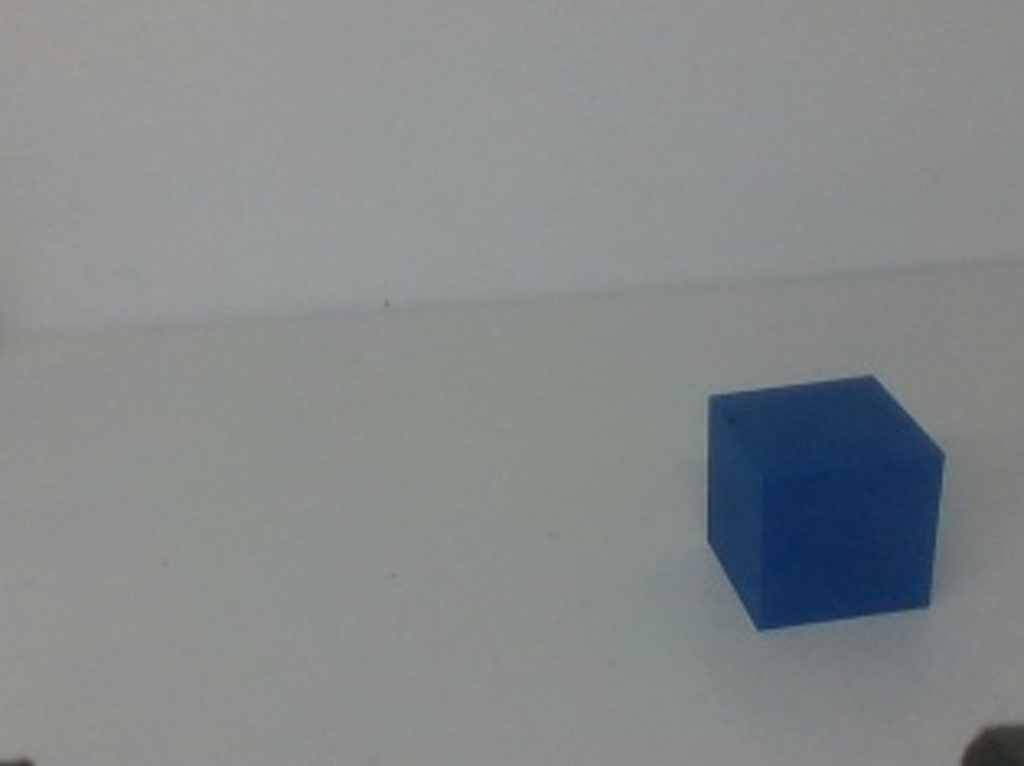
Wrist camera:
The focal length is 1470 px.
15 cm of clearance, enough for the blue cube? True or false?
true
